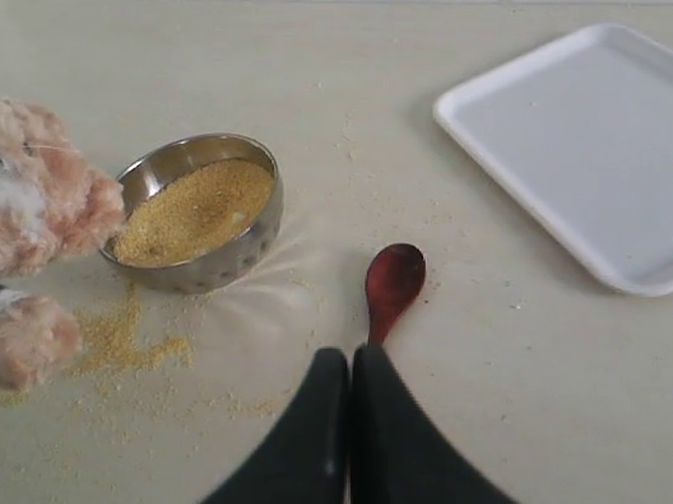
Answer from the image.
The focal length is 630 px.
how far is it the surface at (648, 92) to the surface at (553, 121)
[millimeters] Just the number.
79
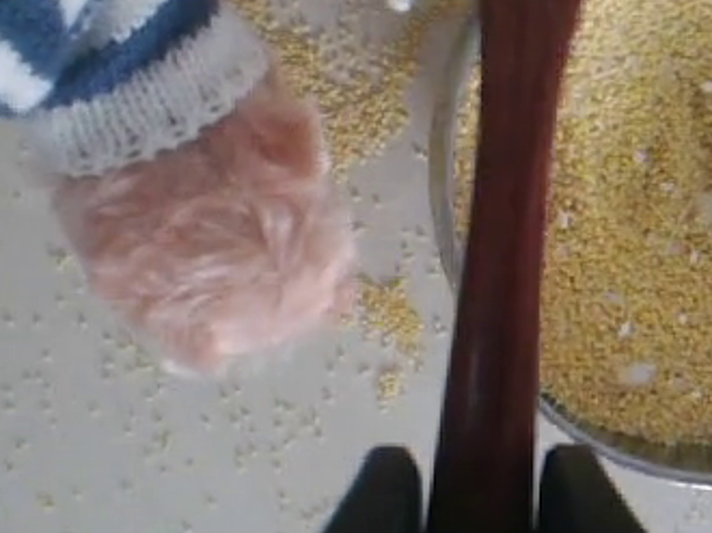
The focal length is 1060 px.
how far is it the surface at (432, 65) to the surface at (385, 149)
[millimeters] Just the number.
25
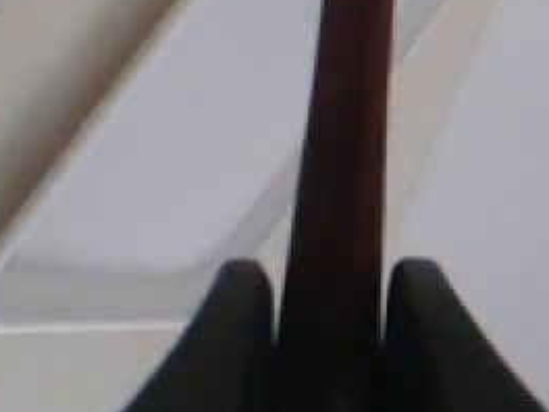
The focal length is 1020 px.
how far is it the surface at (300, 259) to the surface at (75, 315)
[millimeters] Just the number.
295
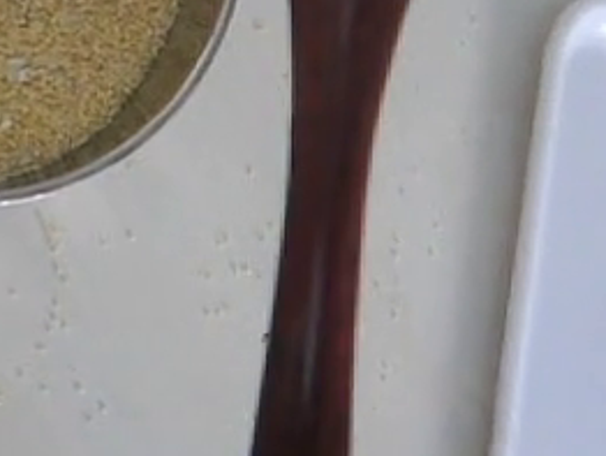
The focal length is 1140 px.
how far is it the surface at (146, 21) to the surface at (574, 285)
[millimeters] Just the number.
209
